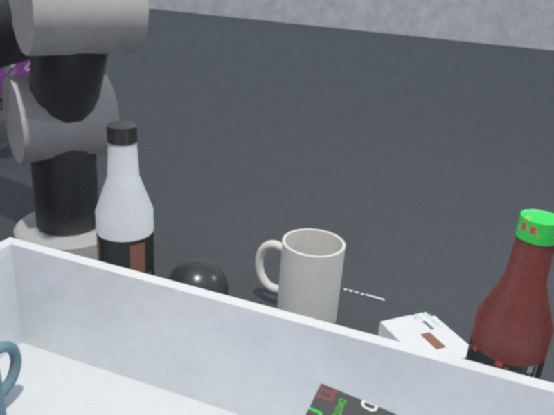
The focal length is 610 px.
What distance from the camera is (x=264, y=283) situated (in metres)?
0.738

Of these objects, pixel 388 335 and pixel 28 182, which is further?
pixel 28 182

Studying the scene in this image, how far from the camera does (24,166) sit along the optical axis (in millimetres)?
1126

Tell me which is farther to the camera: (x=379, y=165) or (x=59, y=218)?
(x=379, y=165)

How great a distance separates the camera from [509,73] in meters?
2.453

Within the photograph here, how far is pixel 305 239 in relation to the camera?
2.387 ft

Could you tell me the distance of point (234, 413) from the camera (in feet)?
1.859

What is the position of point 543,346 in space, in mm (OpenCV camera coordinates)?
(209, 109, 476)

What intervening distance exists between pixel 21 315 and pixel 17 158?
0.749 ft

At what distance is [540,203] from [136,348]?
2.768 feet

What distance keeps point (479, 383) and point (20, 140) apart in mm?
575

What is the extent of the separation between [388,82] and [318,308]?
155.9 cm

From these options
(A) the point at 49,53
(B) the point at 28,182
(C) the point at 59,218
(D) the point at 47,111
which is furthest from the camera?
(B) the point at 28,182

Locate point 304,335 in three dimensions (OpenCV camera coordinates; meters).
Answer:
(0.023, 0.107, 0.507)

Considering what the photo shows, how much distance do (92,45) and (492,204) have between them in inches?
30.41

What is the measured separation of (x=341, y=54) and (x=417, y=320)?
2.090 metres

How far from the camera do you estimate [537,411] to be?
454 millimetres

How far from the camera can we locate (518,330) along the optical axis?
46.9 cm

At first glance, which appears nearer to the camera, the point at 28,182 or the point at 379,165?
the point at 28,182

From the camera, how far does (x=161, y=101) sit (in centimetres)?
164.6

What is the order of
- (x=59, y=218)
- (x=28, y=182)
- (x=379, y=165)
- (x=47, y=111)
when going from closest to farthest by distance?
(x=47, y=111) < (x=59, y=218) < (x=28, y=182) < (x=379, y=165)

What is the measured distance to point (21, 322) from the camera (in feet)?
2.069

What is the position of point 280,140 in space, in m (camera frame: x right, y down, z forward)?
(0.009, -0.155, 1.391)
